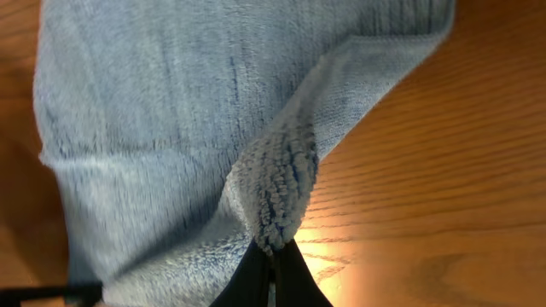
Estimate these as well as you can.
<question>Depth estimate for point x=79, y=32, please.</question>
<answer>0.204 meters</answer>
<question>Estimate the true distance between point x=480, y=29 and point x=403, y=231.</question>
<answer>0.129 meters</answer>
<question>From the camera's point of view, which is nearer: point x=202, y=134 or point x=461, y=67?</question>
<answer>point x=461, y=67</answer>
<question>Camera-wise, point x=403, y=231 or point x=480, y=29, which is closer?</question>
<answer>point x=480, y=29</answer>
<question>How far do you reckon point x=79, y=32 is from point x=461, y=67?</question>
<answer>0.259 meters</answer>
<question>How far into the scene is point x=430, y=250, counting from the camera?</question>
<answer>0.185 meters</answer>
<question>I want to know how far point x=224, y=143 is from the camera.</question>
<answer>0.197 meters</answer>
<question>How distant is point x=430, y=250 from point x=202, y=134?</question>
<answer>0.176 meters</answer>
